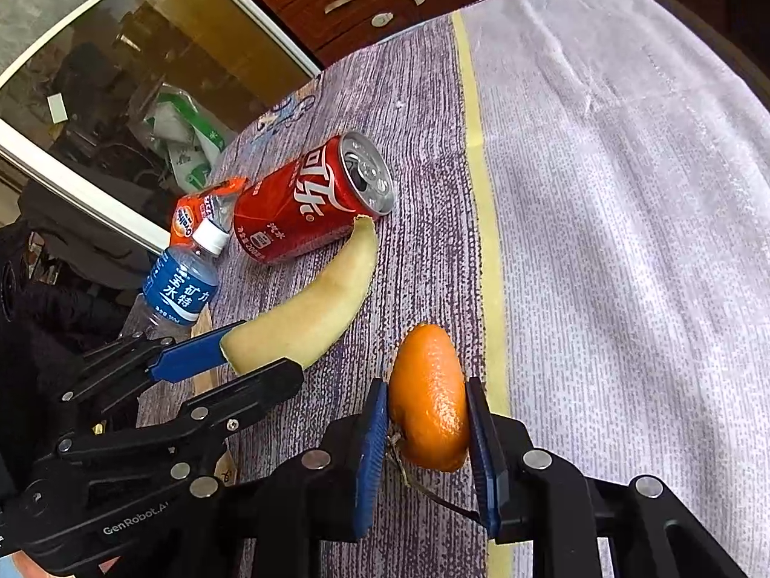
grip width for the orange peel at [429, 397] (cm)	2.4
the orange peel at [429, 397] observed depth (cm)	10.8
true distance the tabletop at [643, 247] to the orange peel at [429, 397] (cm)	10.8
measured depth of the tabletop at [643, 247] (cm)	13.7
